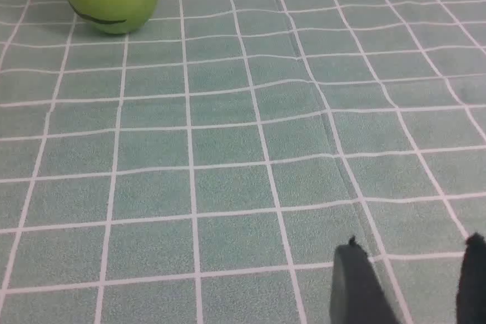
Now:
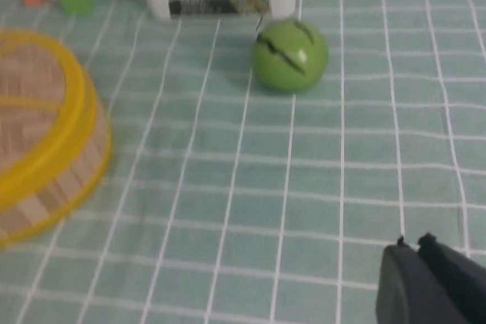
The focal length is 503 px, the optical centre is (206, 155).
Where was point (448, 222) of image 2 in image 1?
[314, 131]
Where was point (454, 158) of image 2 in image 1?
[310, 74]
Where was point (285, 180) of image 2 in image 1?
[117, 116]
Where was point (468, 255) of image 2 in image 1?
[345, 161]
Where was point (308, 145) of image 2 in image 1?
[144, 80]
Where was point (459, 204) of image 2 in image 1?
[323, 111]
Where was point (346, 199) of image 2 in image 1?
[194, 128]
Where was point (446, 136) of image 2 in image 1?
[298, 57]
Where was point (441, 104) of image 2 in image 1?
[289, 30]
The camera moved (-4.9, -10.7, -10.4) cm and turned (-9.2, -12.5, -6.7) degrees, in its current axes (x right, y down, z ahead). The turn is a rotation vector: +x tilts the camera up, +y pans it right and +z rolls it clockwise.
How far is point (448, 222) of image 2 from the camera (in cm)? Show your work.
Match in image 1: (314, 131)
Lens distortion: small
Without the rotation = (314, 131) rotated by (9.2, 12.5, 6.7) degrees = (447, 65)
Disparity in y = 65 - 222 = -157 px
Pixels from centre = 65 - 155 = -90 px
Depth = (focal length * move down - pixels from centre * move ahead) / disparity = (503 * (-10.7) - (-90) * (-10.4)) / (-157) = (-5382.1 - 936) / (-157) = -6318.1 / (-157) = 40.2 cm
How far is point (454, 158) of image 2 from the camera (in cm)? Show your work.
Match in image 1: (310, 74)
Lens distortion: small
Without the rotation = (310, 74) rotated by (9.2, 12.5, 6.7) degrees = (454, 0)
Disparity in y = 0 - 158 = -158 px
Pixels from centre = 0 - 155 = -155 px
Depth = (focal length * move down - pixels from centre * move ahead) / disparity = (503 * (-10.7) - (-155) * (-10.4)) / (-158) = (-5382.1 - 1612) / (-158) = -6994.1 / (-158) = 44.3 cm
